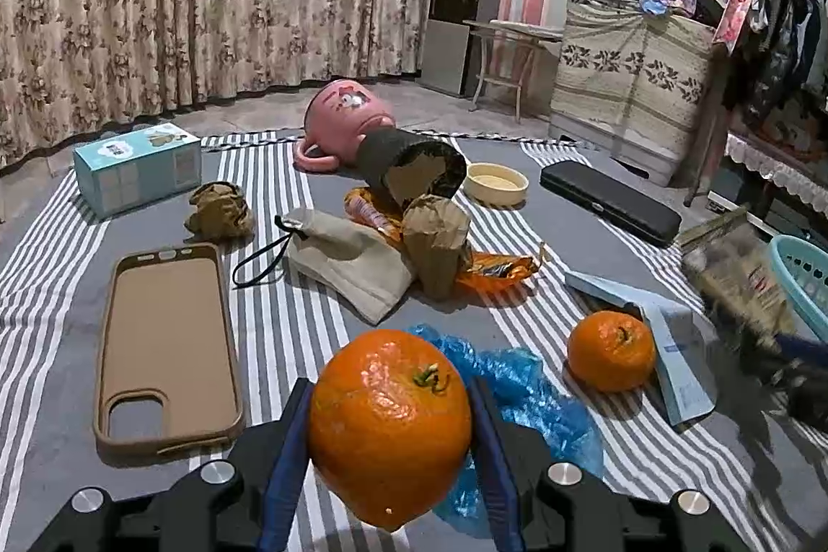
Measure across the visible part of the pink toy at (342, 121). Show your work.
Physical size ≈ 10.4 cm
Endpoints: (294, 165), (373, 94)
Size in pixels = √((373 − 294)² + (165 − 94)²) = 106 px
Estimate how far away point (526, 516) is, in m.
0.065
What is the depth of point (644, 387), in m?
0.227
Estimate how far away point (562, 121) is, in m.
2.189
